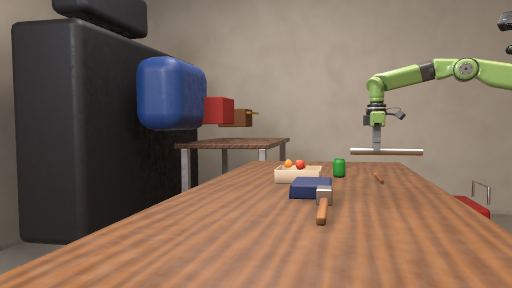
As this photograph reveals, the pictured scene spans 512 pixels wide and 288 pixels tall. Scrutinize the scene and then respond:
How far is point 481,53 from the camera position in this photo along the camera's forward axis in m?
4.125

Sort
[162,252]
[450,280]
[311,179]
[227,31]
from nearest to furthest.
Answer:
[450,280]
[162,252]
[311,179]
[227,31]

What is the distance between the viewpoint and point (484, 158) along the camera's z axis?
13.693ft

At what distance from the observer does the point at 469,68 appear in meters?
1.192

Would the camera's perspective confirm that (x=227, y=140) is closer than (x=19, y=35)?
No

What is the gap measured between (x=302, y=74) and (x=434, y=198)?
3354mm

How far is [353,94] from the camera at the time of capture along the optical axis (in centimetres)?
442.0

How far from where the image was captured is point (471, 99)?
4169 millimetres

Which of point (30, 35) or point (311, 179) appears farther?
point (30, 35)

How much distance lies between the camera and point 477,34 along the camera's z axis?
4123mm

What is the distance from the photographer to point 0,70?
3086 mm

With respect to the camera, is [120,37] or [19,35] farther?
[120,37]

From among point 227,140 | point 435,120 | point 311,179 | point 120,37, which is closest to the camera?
point 311,179

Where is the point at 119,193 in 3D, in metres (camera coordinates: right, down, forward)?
(-0.955, 0.346, 2.697)

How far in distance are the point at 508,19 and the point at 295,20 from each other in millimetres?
3191

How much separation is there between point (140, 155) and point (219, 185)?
1.530 metres

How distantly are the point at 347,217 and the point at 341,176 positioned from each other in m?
0.786

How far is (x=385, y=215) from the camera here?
109.1 cm

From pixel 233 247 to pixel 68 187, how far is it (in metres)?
1.862

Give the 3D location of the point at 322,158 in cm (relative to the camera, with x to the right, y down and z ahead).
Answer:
(78.2, 17.1, 453.1)

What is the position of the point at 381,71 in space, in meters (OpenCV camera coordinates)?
(1.415, -0.817, 4.344)

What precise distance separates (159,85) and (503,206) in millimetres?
3824

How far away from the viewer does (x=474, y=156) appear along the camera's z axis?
419.3cm
